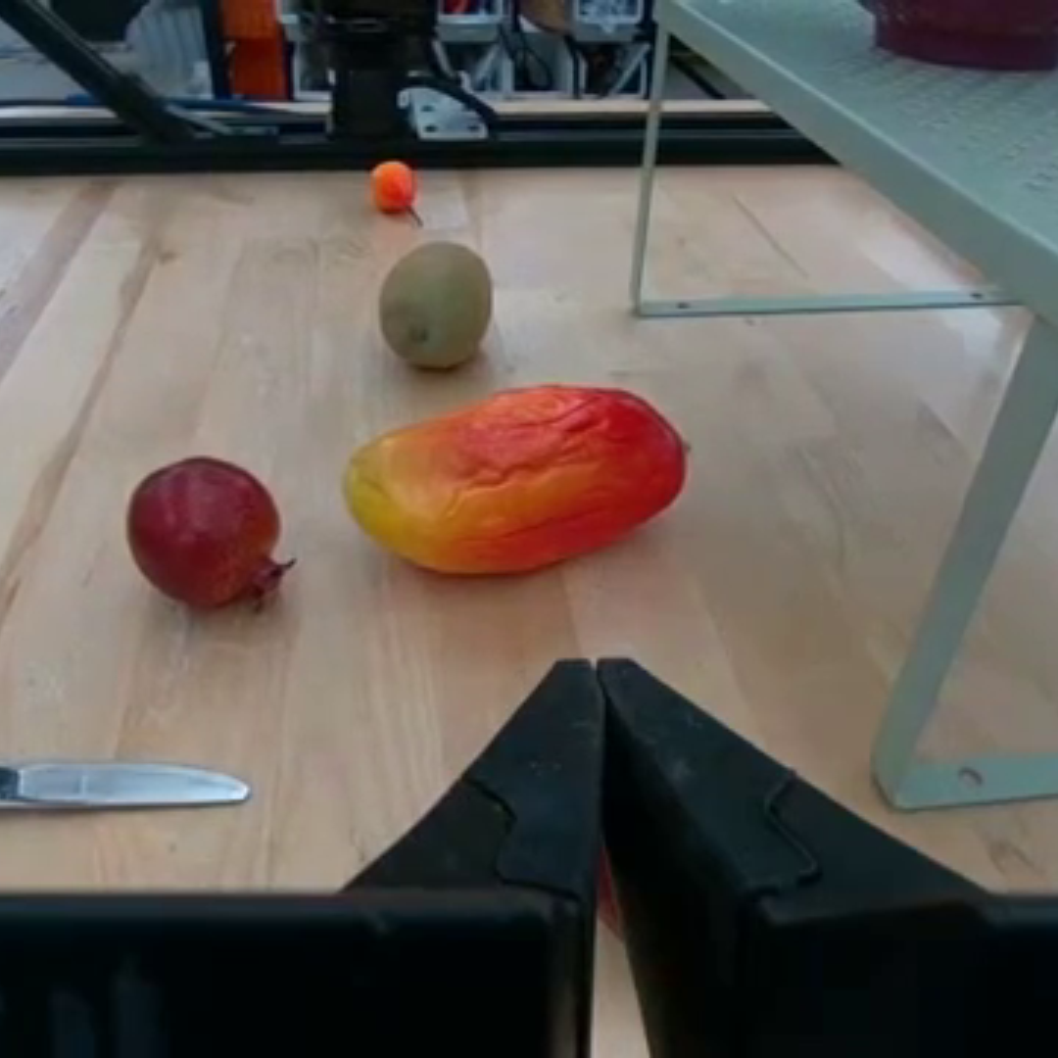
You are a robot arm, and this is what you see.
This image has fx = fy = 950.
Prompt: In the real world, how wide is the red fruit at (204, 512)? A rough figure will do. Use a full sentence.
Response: The width of the red fruit at (204, 512) is 2 in.

